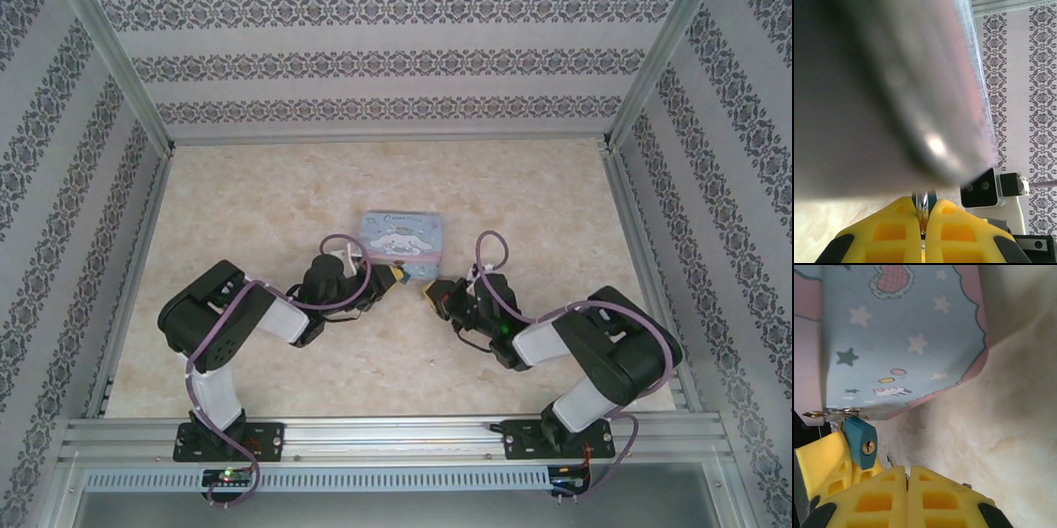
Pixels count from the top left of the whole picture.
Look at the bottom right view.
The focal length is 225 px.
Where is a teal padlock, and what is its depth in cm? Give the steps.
Position in the image: (861, 442)
Opposite edges: (854, 416), (871, 467)
Apparent size = √((871 - 854)² + (467 - 416)²) = 54 px
Real size ≈ 3.2 cm
Depth = focal length × real size / apparent size = 225 × 3.2 / 54 = 13.3 cm
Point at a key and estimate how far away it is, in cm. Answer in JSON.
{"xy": [891, 458], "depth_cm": 31.7}
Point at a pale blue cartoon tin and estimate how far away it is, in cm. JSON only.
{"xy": [895, 328], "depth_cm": 7.8}
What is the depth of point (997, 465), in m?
0.120
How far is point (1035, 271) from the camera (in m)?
0.083
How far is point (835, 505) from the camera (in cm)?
6.3
